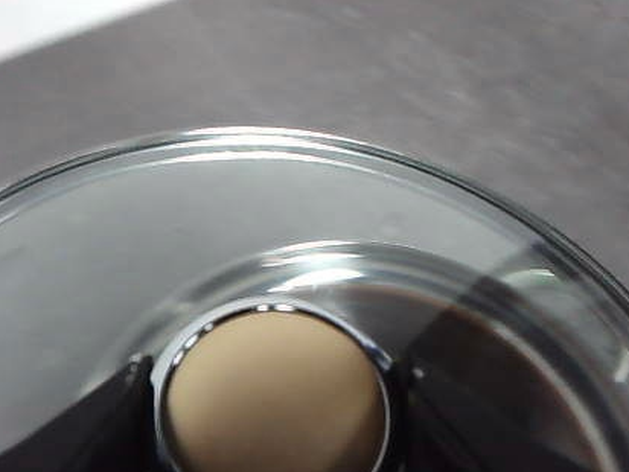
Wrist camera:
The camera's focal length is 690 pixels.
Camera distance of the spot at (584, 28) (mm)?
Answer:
656 mm
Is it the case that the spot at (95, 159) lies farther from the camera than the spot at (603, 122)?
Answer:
no
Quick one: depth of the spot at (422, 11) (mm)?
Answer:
687 mm
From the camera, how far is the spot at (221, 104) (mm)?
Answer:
623 mm
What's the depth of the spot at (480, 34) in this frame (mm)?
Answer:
659 mm
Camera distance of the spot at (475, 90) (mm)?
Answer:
612 mm
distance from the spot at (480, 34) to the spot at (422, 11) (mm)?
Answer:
65 mm
